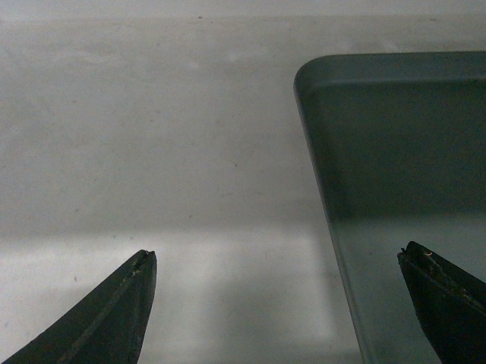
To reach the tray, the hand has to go right.
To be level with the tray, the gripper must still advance 10.5 cm.
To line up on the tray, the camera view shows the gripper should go up.
